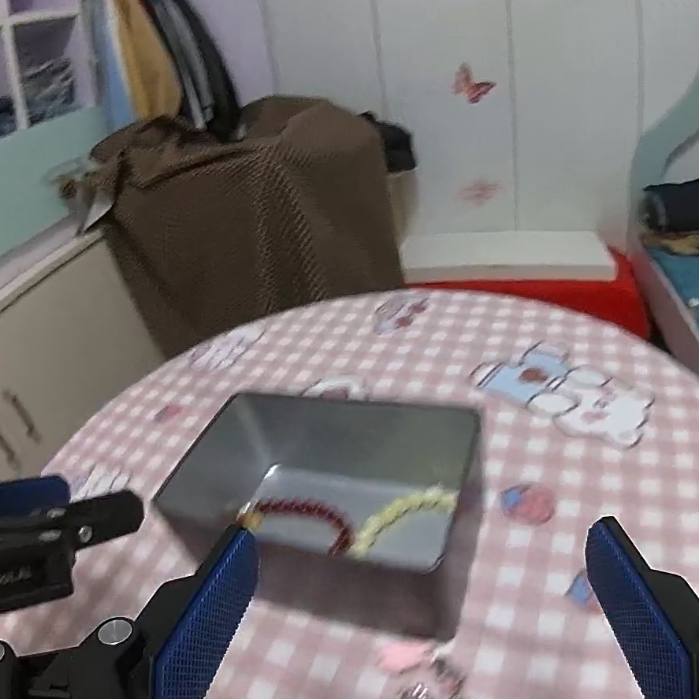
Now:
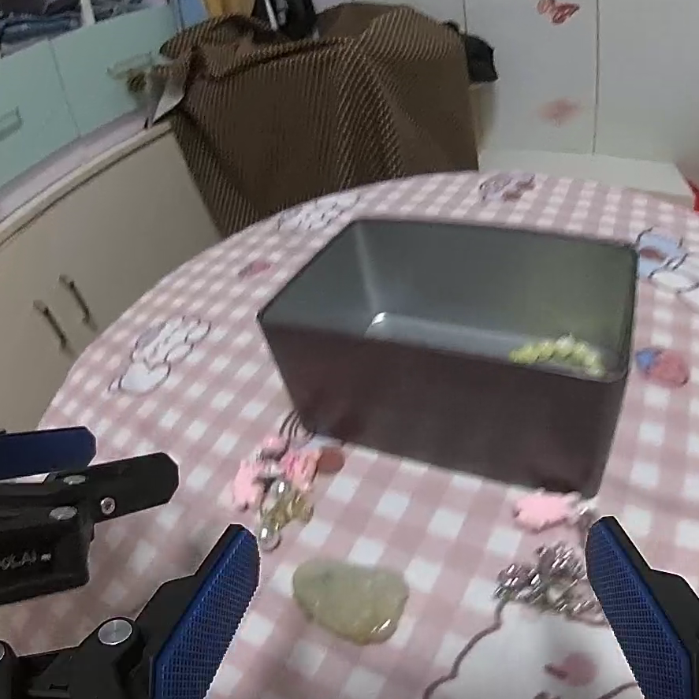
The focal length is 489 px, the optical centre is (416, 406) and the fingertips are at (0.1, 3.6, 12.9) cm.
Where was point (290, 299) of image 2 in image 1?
[180, 483]
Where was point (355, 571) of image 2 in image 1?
out of view
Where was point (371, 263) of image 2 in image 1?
[257, 426]
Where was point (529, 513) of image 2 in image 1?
[391, 659]
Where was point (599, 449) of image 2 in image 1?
[449, 603]
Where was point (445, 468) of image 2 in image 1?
[325, 617]
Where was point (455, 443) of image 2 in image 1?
[333, 595]
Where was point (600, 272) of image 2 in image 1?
[452, 433]
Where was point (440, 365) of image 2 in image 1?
[305, 552]
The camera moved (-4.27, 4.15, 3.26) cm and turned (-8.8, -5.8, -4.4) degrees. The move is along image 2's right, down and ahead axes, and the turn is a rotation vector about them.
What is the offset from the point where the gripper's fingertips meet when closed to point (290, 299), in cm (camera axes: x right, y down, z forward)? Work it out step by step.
Same point in image 1: (180, 483)
Lens distortion: too large to triangulate
Depth by eye ≈ 20.7 cm
Right of the camera ≈ -5.6 cm
Down from the camera ≈ -4.8 cm
Offset = (right, down, depth) - fingertips = (-5.6, -4.8, 20.7) - (0.1, 3.6, 12.9) = (-5.7, -8.4, 7.8) cm
Is that point where the fingertips would close? no
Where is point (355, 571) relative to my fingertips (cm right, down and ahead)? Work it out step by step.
Same point in image 1: out of view, so can't triangulate
Depth by eye ≈ 18.3 cm
Right of the camera ≈ -2.4 cm
Down from the camera ≈ 6.4 cm
Offset = (right, down, depth) - fingertips = (-2.4, 6.4, 18.3) - (0.1, 3.6, 12.9) = (-2.5, 2.8, 5.4) cm
Is that point where the fingertips would close? no
